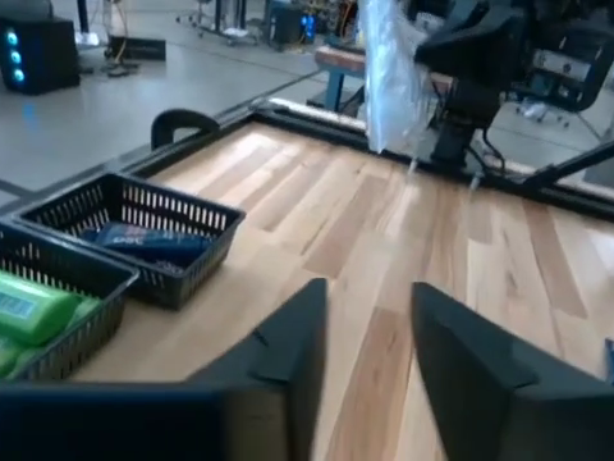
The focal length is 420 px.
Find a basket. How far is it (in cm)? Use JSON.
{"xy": [117, 197], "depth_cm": 41.5}
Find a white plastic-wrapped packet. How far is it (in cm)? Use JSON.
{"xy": [398, 100], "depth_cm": 24.8}
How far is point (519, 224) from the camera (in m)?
0.609
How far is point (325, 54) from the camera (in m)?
1.693
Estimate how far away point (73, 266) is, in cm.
31.0
